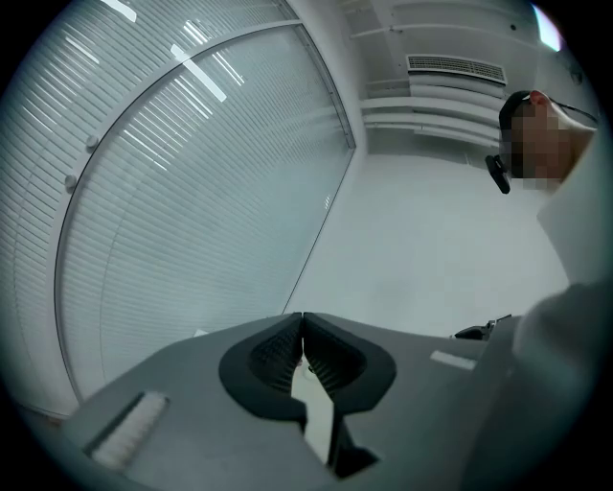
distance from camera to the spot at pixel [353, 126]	107.4 cm
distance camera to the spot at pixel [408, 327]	75.9 cm
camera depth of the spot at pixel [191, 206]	38.4 cm
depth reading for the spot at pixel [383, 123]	114.3 cm
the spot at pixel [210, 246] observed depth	47.0 cm
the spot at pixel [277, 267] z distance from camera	78.5 cm
